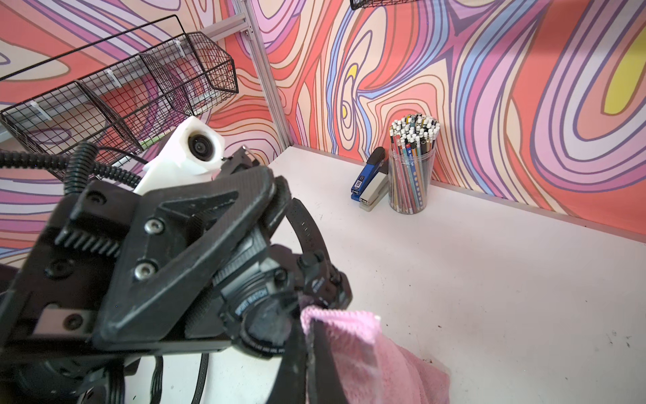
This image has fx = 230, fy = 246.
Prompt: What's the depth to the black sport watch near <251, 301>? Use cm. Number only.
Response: 9.2

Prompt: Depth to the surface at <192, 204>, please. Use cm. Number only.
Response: 11.3

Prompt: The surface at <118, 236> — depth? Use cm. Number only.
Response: 11.4

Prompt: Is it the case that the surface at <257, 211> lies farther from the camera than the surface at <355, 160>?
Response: no

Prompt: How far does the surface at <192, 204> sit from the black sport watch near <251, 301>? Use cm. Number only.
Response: 5.5

